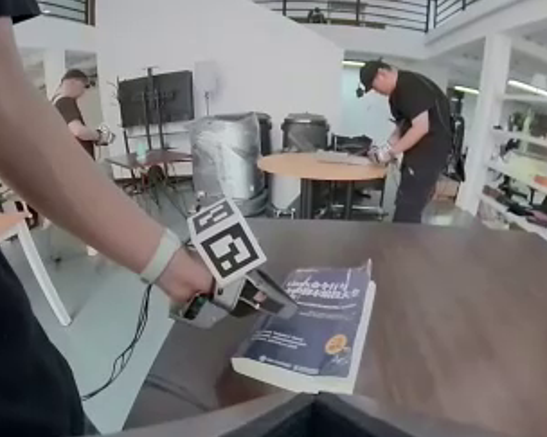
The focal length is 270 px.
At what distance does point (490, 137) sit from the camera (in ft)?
8.846

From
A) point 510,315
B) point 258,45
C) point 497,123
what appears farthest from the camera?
point 258,45

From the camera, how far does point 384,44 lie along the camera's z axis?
4521mm

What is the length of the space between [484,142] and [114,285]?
4124 millimetres

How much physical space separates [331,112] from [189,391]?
4142 mm

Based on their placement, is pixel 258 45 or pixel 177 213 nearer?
pixel 177 213

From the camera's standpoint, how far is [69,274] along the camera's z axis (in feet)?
6.832

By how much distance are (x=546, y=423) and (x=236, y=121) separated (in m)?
2.880

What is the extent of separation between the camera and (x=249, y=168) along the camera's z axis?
288.4cm

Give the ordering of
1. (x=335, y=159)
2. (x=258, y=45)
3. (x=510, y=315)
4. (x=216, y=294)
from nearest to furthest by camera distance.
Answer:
1. (x=216, y=294)
2. (x=510, y=315)
3. (x=335, y=159)
4. (x=258, y=45)

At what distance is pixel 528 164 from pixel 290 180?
2511 millimetres

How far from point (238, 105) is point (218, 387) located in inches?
165.08

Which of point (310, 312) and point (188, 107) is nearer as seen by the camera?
point (310, 312)

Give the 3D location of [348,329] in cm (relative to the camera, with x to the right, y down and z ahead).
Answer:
(11.8, 17.8, 39.8)

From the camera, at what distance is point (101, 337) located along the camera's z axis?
1.427m

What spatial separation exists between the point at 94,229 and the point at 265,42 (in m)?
4.271

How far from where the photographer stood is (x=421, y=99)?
1.589 metres

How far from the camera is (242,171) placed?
286.0 cm

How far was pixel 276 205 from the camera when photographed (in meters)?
2.928

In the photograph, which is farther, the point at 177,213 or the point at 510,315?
the point at 177,213

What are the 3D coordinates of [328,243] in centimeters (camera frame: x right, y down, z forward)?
(15.7, 7.1, 76.7)

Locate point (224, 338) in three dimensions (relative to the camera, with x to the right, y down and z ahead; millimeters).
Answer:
(-92, 209, 448)

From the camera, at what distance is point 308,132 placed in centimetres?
315.8
